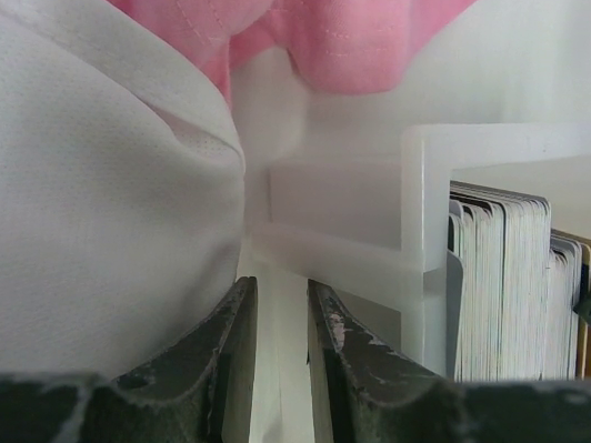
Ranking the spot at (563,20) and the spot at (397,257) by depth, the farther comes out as the spot at (563,20).
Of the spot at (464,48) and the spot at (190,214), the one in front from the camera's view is the spot at (190,214).
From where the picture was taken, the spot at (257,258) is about 17cm away.
